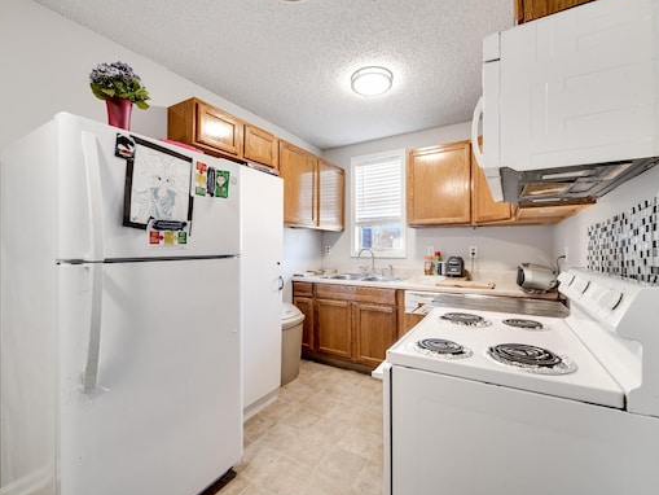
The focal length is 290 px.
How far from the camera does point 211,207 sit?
4.78 feet

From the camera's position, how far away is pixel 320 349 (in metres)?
3.11

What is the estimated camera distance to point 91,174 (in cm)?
104

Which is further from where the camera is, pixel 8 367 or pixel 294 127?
pixel 294 127

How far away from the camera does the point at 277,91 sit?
2.48 metres

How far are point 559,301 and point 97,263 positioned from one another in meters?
2.74

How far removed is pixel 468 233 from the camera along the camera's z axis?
3042 mm

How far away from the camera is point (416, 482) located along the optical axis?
924 mm

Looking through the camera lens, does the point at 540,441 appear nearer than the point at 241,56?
Yes

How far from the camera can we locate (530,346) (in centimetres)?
101

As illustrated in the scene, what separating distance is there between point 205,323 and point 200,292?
161 mm

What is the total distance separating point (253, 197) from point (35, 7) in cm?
150

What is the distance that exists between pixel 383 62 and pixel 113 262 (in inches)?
80.5

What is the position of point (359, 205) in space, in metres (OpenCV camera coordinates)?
(0.39, -0.54, 3.69)

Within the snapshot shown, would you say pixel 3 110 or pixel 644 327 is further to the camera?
pixel 3 110

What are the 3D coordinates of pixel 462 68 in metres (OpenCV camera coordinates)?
(0.99, -1.32, 2.09)

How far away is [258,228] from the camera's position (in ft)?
7.36

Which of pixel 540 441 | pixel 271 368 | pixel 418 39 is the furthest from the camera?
pixel 271 368

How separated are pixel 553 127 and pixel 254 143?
2.23 m

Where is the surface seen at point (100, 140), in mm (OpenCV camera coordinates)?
(-829, -389, 1087)

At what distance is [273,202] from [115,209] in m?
1.31

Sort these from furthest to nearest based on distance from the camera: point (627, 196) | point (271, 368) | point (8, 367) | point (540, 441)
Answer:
1. point (271, 368)
2. point (8, 367)
3. point (627, 196)
4. point (540, 441)

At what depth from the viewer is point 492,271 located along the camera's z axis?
289cm
